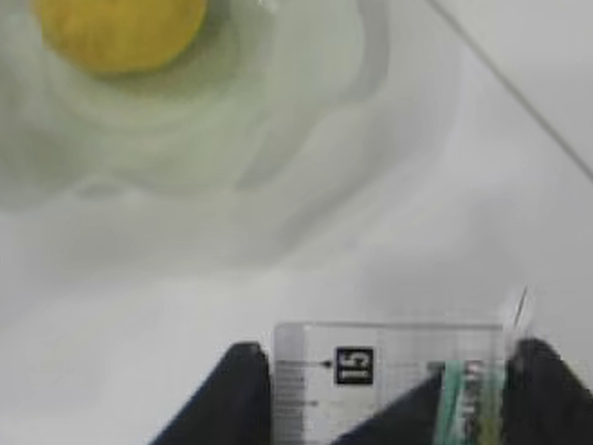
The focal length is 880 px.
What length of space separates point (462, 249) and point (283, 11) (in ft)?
0.49

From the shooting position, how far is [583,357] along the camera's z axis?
35.7 centimetres

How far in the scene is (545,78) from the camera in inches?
16.40

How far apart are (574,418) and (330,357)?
4.3 cm

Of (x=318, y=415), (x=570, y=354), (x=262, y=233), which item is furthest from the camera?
(x=262, y=233)

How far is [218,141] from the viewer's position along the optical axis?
411 millimetres

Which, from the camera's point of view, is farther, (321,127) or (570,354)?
(321,127)

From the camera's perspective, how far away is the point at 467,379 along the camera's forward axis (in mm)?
126

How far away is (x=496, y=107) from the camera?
0.41 meters

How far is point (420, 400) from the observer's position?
4.97 inches

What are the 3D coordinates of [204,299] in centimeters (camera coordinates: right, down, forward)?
(-3.8, 3.2, 38.0)

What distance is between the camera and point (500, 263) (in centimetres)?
37.7

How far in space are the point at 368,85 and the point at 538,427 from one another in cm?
34.0

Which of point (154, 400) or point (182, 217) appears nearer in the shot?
point (154, 400)

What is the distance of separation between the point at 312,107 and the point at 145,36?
3.21 inches

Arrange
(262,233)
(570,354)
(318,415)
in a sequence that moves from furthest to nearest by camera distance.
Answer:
(262,233), (570,354), (318,415)

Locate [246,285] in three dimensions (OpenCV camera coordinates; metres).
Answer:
(-0.021, 0.027, 0.382)

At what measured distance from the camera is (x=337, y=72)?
0.38 meters

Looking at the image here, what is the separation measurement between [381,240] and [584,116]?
0.12 meters

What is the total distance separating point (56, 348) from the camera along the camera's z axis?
37.6 centimetres

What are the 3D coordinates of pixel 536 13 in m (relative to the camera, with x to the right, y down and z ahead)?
(0.120, -0.105, 0.433)

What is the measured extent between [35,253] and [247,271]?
0.298 feet

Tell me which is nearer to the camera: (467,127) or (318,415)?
(318,415)
